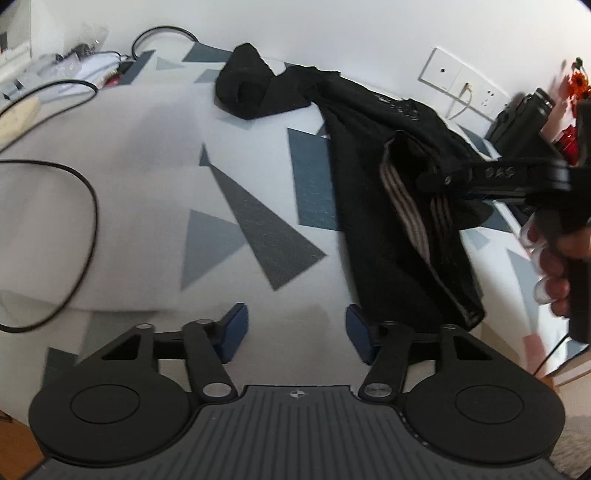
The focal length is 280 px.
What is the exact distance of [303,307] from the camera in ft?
0.618

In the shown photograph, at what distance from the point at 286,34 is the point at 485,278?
0.535 m

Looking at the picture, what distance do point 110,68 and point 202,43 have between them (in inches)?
7.44

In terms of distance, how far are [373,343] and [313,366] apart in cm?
8.5

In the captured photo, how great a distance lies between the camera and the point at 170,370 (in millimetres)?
135

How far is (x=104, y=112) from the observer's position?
252mm

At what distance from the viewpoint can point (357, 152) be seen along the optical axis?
1.033ft

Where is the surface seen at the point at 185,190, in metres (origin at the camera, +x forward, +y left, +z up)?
(0.217, 0.094, 0.046)

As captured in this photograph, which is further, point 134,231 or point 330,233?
point 330,233

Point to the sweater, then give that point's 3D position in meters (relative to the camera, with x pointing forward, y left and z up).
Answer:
(369,185), at (0.283, -0.078, 0.063)

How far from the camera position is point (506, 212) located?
39.0cm

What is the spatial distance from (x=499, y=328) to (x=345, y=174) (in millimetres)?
243

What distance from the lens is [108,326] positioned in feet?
0.457

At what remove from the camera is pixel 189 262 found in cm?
18.2

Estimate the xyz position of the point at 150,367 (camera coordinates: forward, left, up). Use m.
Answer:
(0.066, 0.043, -0.036)

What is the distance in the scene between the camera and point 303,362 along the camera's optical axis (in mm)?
165

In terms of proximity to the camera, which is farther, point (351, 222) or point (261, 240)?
point (351, 222)
